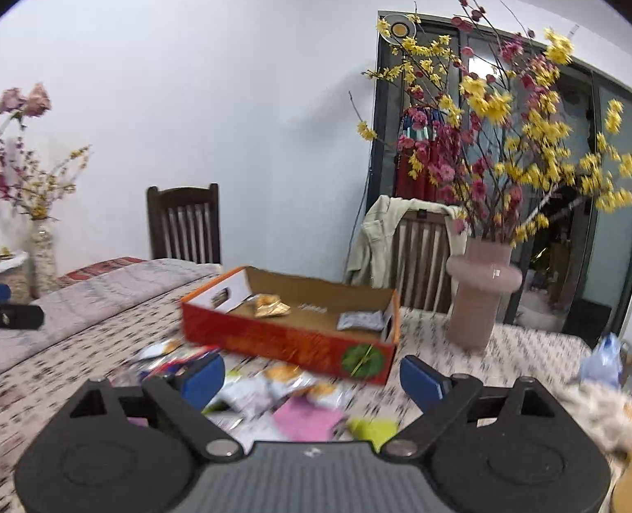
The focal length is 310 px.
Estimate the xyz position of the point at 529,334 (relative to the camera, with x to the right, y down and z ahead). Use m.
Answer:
(0.484, 0.164, 0.549)

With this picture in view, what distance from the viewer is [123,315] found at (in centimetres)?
48.7

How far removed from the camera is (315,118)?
181.7cm

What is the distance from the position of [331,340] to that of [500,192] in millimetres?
365

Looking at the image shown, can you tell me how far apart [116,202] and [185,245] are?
0.369m

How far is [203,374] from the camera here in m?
0.102

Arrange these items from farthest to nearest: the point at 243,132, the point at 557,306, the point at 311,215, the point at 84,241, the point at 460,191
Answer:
1. the point at 557,306
2. the point at 311,215
3. the point at 243,132
4. the point at 84,241
5. the point at 460,191

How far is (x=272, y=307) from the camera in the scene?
550 mm

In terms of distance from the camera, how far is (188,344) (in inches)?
16.92

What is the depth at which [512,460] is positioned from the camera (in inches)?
1.59

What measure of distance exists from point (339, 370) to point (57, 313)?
1.749 feet

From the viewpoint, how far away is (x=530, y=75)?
1.167 ft

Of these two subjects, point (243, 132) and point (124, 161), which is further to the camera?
point (243, 132)

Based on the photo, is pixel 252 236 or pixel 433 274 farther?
pixel 252 236

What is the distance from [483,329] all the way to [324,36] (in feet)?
6.728

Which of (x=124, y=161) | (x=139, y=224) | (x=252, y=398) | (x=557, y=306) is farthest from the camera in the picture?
(x=557, y=306)

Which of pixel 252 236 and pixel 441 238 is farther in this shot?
pixel 252 236

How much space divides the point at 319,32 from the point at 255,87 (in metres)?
0.735

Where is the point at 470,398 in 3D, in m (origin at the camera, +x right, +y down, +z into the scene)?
(0.043, 0.038, 0.069)

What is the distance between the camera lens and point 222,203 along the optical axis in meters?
1.401

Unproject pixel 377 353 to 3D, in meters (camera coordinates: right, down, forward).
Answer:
(0.077, 0.121, 0.361)

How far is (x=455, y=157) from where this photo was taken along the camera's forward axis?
0.459m

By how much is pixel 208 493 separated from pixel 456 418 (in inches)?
2.32
